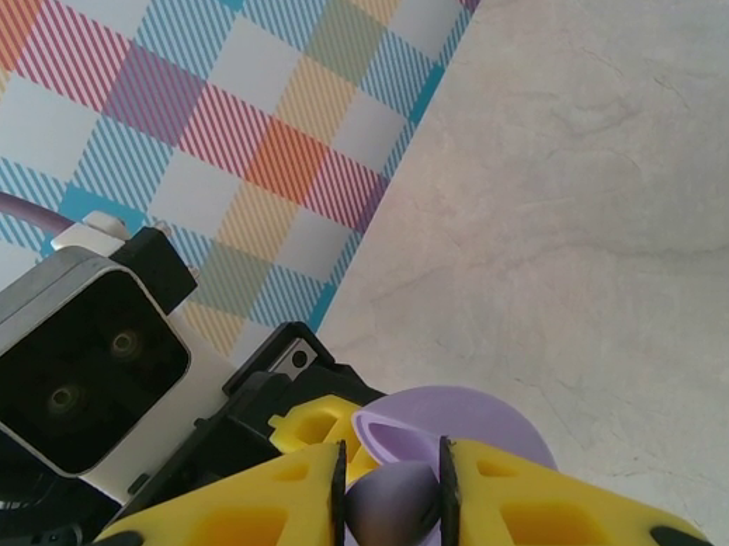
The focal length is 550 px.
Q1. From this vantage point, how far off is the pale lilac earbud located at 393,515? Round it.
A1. about 8 centimetres

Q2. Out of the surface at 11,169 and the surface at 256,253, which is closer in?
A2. the surface at 11,169

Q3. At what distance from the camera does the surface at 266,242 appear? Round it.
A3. about 75 centimetres

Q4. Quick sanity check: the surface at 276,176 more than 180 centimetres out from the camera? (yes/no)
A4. no

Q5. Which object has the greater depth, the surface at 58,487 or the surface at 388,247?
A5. the surface at 388,247

